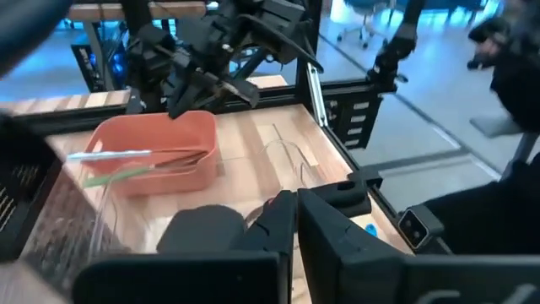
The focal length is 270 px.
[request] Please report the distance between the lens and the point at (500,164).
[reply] approx. 1809 mm
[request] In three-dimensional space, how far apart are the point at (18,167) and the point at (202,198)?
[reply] approx. 262 mm
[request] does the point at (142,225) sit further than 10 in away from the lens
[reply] yes
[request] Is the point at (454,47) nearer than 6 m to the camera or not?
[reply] yes
